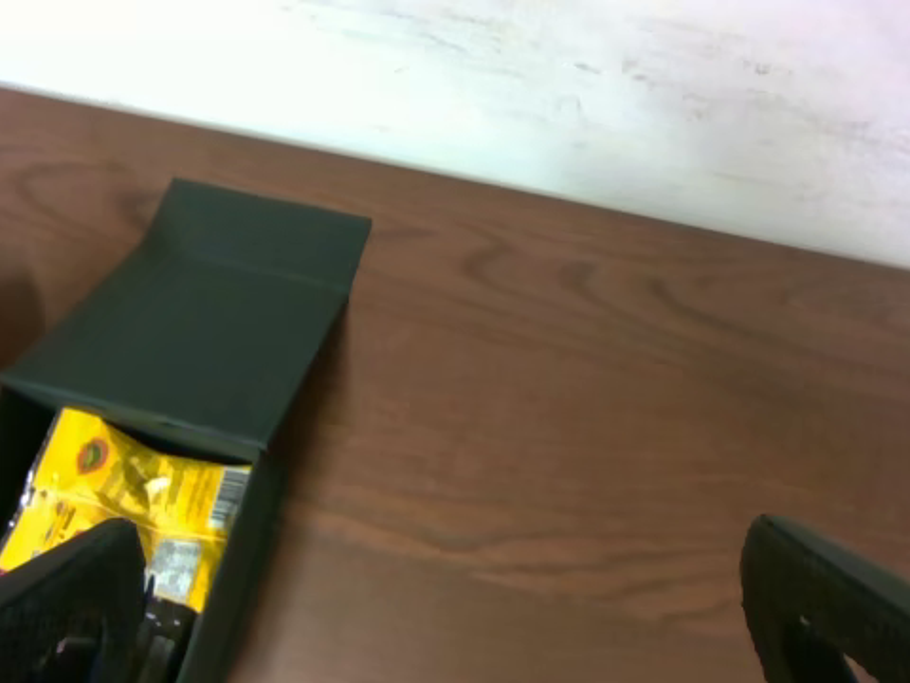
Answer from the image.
> Say the depth of the packet located at <101, 477>. Give it in centimeters. Just the number.
43.4
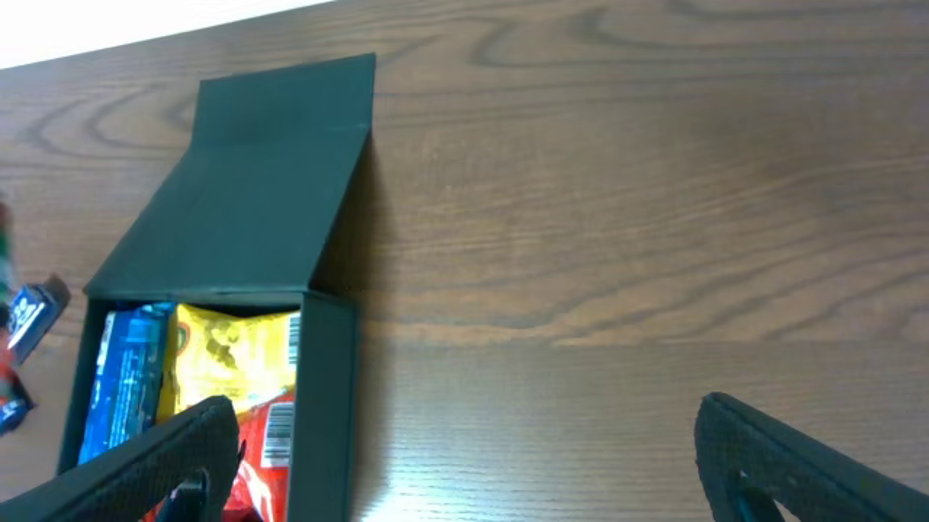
> Say the depth of the blue packet located at <131, 357>. Give it in centimeters. Just the number.
35.5
